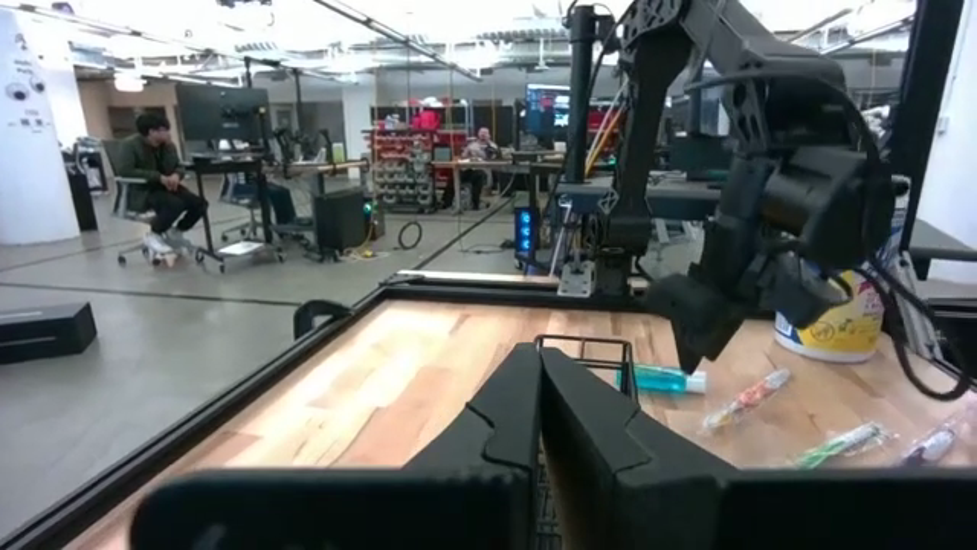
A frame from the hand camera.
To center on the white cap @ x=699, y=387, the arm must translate right.
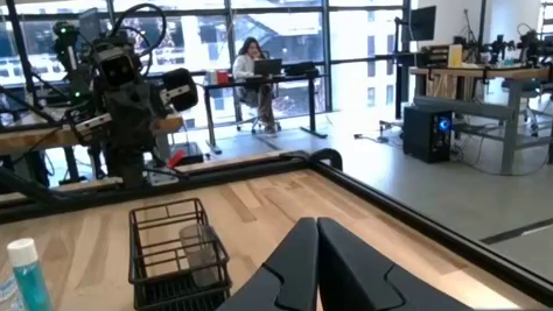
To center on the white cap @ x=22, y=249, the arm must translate left.
